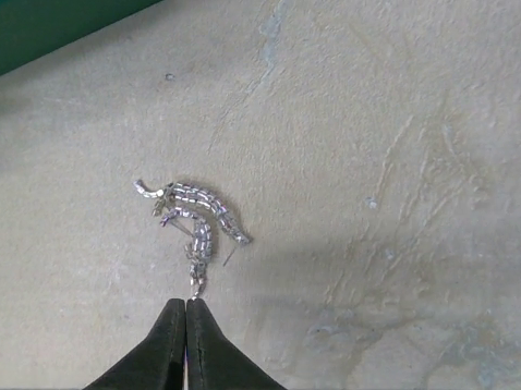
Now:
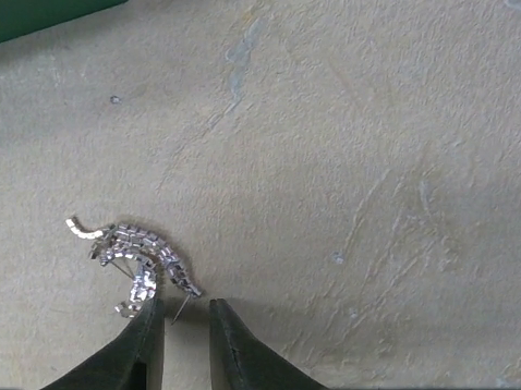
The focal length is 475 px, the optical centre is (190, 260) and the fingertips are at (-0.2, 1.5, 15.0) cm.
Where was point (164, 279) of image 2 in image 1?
[216, 230]
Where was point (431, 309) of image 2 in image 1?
[465, 247]
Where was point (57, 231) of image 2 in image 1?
[126, 193]
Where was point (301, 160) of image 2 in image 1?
[330, 115]
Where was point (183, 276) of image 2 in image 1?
[233, 225]
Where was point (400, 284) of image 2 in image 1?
[432, 224]
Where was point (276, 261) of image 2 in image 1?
[314, 209]
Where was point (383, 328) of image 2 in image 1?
[419, 267]
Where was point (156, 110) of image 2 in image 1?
[203, 82]
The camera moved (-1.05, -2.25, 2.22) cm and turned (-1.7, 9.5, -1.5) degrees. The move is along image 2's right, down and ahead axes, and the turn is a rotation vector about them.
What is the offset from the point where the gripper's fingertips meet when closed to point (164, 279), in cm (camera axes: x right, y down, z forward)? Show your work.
Same point in image 1: (216, 230)
Lens distortion: small
With the camera's turn undone = (216, 230) rotated by (1.7, -9.5, 1.5) degrees = (138, 215)
Parallax in y = 215 − 279 = -64 px
Pixels from centre = 215 − 260 = -45 px
Depth = (focal length × move down − pixels from centre × move ahead) ÷ parallax = (475 × (-2.25) − (-45) × 2.22) ÷ (-64) = (-1068.75 − (-99.9)) ÷ (-64) = -968.85 ÷ (-64) = 15.1 cm
Right of the camera = (x − centre x) × depth ÷ focal length = (164 − 190) × 15.1 ÷ 475 = -0.8 cm
Down from the camera = (y − centre y) × depth ÷ focal length = (279 − 260) × 15.1 ÷ 475 = 0.6 cm
From the fingertips = (right, down, depth) − fingertips = (-0.8, 0.6, 15.1) − (-0.2, 1.5, 15.0) = (-0.6, -0.9, 0.1) cm
Between the fingers? maybe
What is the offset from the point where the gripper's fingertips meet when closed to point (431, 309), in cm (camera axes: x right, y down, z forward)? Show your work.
Same point in image 1: (465, 247)
Lens distortion: small
With the camera's turn undone = (465, 247) rotated by (1.7, -9.5, 1.5) degrees = (369, 240)
Parallax in y = 240 − 309 = -69 px
Pixels from centre = 240 − 260 = -20 px
Depth = (focal length × move down − pixels from centre × move ahead) ÷ parallax = (475 × (-2.25) − (-20) × 2.22) ÷ (-69) = (-1068.75 − (-44.4)) ÷ (-69) = -1024.35 ÷ (-69) = 14.8 cm
Right of the camera = (x − centre x) × depth ÷ focal length = (431 − 190) × 14.8 ÷ 475 = 7.5 cm
Down from the camera = (y − centre y) × depth ÷ focal length = (309 − 260) × 14.8 ÷ 475 = 1.5 cm
From the fingertips = (right, down, depth) − fingertips = (7.5, 1.5, 14.8) − (-0.2, 1.5, 15.0) = (7.7, 0.0, -0.2) cm
Between the fingers? no
